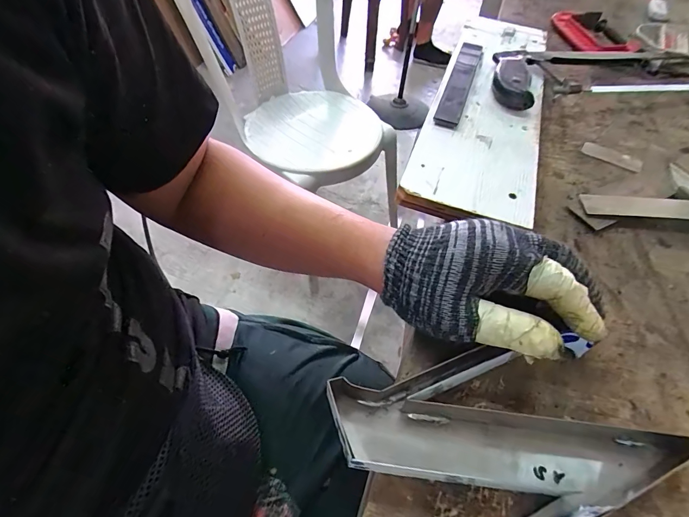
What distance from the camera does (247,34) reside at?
1.047 metres

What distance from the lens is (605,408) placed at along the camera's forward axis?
0.805ft

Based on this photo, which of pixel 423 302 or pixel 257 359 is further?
pixel 257 359

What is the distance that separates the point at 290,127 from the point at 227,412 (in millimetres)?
920

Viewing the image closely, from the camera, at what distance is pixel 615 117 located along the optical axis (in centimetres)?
46.4

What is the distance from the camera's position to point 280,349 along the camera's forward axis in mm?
396

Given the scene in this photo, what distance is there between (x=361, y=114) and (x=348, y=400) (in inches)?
38.77

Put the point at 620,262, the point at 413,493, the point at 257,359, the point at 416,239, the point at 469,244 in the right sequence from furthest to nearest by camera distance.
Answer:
the point at 257,359 > the point at 620,262 > the point at 416,239 > the point at 469,244 > the point at 413,493

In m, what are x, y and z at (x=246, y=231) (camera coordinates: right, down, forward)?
(-0.087, -0.025, 0.324)

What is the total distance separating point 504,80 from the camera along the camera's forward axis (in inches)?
16.77

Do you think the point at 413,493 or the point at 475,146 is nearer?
the point at 413,493

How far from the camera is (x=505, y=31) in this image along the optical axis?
0.570 meters

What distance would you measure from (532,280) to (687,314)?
0.170 metres

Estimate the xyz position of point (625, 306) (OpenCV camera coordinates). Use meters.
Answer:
(0.224, 0.038, 0.290)

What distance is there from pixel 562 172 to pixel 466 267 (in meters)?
0.244

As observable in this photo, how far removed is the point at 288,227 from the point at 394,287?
108mm

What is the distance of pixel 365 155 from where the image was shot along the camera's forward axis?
3.208 feet

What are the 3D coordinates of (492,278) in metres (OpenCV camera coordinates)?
(0.095, 0.013, 0.233)

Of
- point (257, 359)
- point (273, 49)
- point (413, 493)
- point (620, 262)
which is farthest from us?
point (273, 49)

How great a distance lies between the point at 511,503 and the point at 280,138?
39.96 inches

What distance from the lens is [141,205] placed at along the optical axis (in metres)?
0.332

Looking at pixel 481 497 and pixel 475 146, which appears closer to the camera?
pixel 481 497

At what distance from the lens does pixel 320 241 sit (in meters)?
0.301
